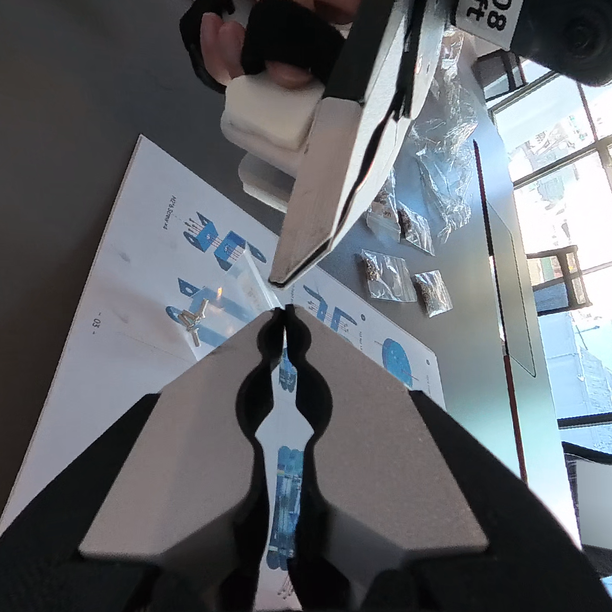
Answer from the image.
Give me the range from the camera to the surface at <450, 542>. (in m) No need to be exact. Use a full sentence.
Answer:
From the viewpoint of this photo, the surface at <450, 542> is 0.06 m away.
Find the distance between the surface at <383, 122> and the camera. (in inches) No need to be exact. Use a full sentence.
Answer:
The depth of the surface at <383, 122> is 7 in.
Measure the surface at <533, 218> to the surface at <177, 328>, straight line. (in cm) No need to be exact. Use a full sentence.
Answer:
Measured point to point, the surface at <533, 218> and the surface at <177, 328> are 471 cm apart.
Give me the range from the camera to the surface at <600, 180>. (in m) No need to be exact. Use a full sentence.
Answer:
The surface at <600, 180> lies at roughly 3.98 m from the camera.
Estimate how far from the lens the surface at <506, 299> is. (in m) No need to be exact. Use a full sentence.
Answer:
The camera sees the surface at <506, 299> at a depth of 0.60 m.
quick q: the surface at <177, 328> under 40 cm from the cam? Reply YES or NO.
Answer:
YES
